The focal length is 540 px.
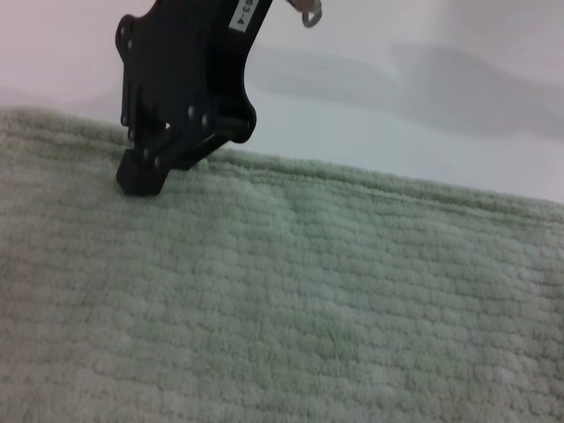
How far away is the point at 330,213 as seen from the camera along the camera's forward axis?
0.28 meters

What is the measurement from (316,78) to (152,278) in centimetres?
21.2

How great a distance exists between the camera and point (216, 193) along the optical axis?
0.28m

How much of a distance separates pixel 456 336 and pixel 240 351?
9.5 cm

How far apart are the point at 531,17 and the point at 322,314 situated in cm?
43.1

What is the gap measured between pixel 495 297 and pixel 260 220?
11.7 cm

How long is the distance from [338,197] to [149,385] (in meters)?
0.14

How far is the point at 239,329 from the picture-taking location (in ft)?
0.74

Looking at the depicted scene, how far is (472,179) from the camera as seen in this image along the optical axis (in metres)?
0.33

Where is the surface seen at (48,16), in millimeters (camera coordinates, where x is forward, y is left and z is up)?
(392, 164, 143)

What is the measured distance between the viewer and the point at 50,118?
0.29 metres

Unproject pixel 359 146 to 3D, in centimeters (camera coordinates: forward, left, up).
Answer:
(33.6, -5.2, 4.2)

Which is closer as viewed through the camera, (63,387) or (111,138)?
(63,387)

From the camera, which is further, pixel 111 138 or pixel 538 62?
pixel 538 62

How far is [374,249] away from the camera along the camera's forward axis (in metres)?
0.27

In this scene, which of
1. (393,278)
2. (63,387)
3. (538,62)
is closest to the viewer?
(63,387)

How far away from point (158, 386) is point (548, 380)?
160 mm

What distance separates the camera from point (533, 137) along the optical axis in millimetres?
371

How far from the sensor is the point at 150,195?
10.53 inches

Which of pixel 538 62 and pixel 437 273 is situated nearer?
pixel 437 273

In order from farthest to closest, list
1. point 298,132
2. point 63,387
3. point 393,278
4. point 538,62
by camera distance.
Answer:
1. point 538,62
2. point 298,132
3. point 393,278
4. point 63,387

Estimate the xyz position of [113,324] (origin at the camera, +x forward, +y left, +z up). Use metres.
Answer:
(0.218, 0.066, -0.045)

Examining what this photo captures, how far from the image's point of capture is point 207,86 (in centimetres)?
20.7
